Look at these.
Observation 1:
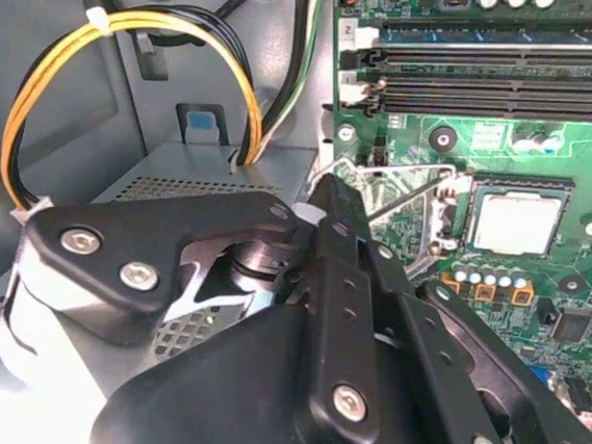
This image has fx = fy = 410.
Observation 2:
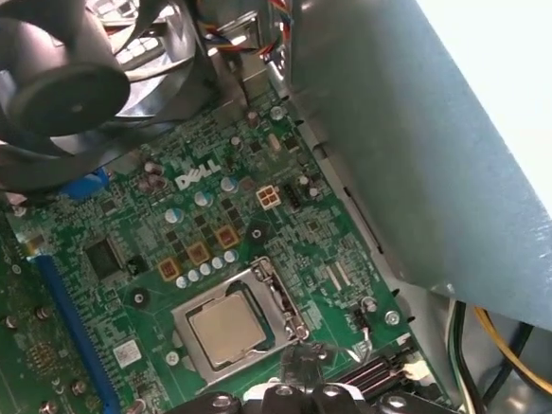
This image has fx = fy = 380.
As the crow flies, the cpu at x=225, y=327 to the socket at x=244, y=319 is 1.1 cm.
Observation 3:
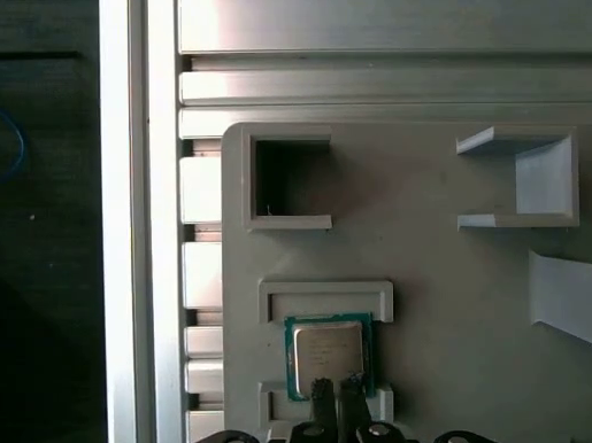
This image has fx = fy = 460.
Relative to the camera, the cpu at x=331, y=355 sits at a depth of 19.5 cm.
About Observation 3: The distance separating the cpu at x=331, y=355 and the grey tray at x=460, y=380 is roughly 6.5 cm.
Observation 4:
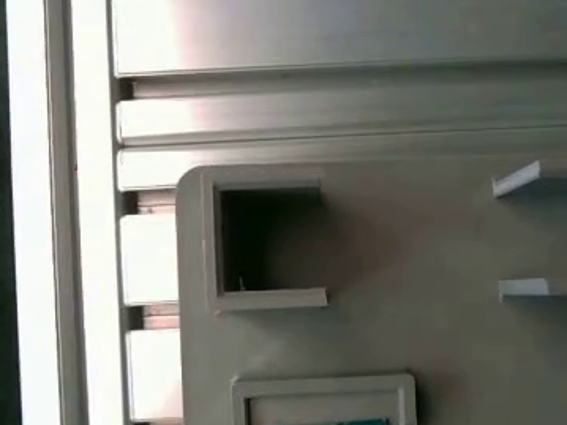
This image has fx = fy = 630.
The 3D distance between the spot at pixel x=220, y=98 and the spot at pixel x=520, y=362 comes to 13.8 cm.
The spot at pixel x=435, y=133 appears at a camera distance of 22.2 cm.
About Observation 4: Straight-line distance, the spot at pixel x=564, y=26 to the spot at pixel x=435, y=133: 6.2 cm.
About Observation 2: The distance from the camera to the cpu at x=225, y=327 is 20.1 cm.
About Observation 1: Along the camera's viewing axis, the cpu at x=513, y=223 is 18.8 cm out.
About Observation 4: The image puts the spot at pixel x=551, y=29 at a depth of 22.6 cm.
